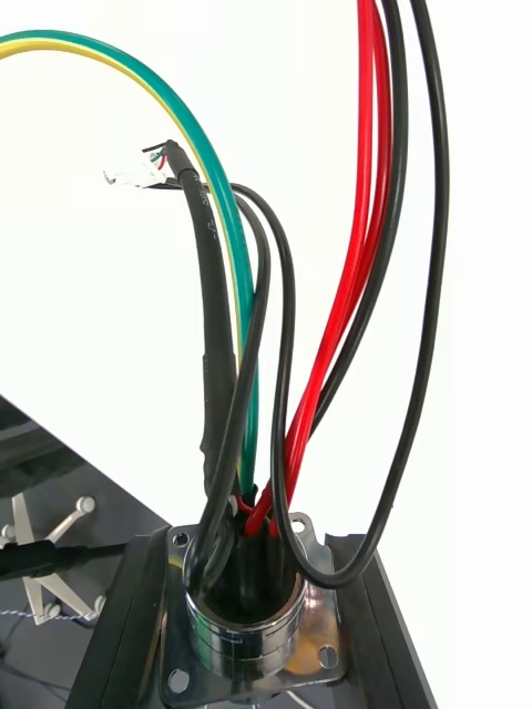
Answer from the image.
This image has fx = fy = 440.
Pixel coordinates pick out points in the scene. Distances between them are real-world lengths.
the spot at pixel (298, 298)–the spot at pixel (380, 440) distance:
114 millimetres.
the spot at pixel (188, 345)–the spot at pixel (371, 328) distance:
159 millimetres.
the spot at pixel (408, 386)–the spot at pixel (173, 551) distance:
215 millimetres.
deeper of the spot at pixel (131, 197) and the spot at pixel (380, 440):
The spot at pixel (131, 197).
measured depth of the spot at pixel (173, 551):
100 millimetres.
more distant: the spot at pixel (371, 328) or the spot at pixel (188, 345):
The spot at pixel (188, 345).
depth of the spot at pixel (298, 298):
315 millimetres.
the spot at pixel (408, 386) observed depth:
280 millimetres.
